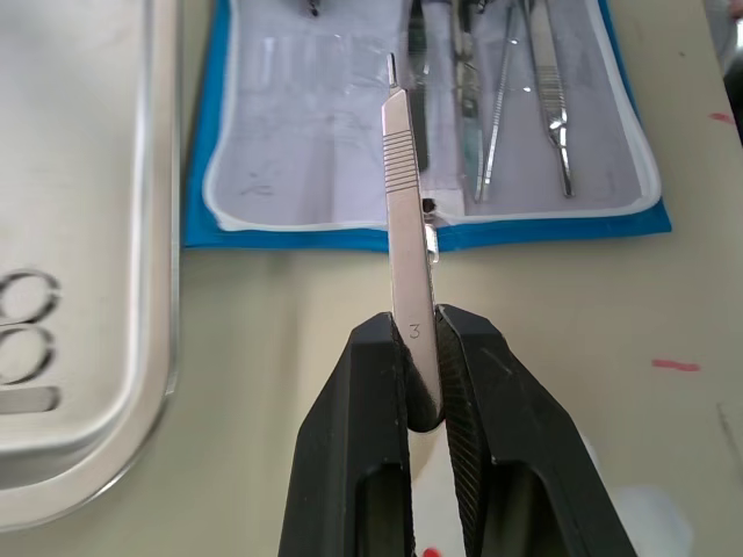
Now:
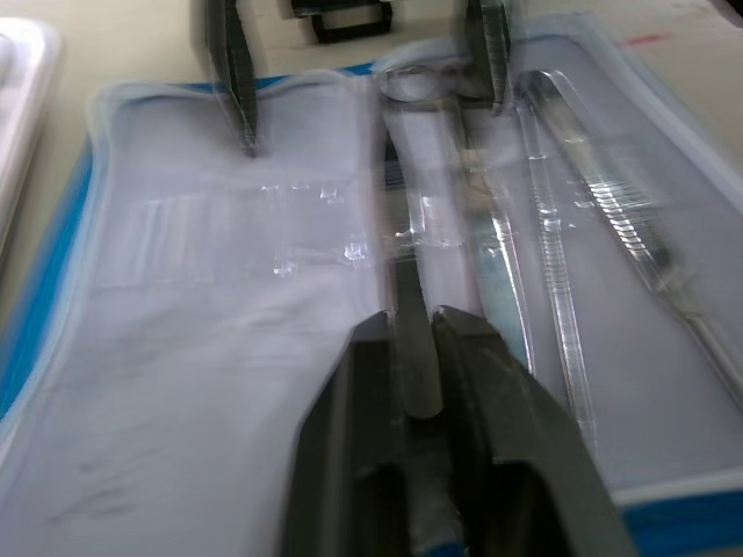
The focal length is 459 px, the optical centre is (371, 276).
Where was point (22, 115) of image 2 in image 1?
out of view
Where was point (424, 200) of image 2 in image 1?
[436, 56]
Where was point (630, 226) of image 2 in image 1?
[550, 94]
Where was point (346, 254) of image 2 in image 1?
[384, 87]
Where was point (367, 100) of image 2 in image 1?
out of view
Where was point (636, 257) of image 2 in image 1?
[547, 112]
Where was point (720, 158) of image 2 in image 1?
[618, 59]
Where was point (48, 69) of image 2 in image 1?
out of view
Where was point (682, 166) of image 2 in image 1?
[595, 61]
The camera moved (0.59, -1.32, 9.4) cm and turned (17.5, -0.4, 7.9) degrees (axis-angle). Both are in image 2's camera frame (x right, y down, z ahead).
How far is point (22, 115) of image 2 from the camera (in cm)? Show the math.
Same point in image 1: out of view, so can't triangulate
Estimated depth ≈ 15.8 cm
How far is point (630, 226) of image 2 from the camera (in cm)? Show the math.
Same point in image 1: (550, 94)
Lens distortion: small
Corrected for the turn = (550, 94) rotated by (-17.5, 0.4, -7.9) degrees = (525, 221)
Shift in x = 525 − 630 = -105 px
Pixels from centre = 525 − 371 = 154 px
Depth = (focal length × move right − pixels from centre × move ahead) ÷ shift = (459 × 0.59 − 154 × 9.4) ÷ (-105) = (270.81 − 1447.6) ÷ (-105) = -1176.79 ÷ (-105) = 11.2 cm
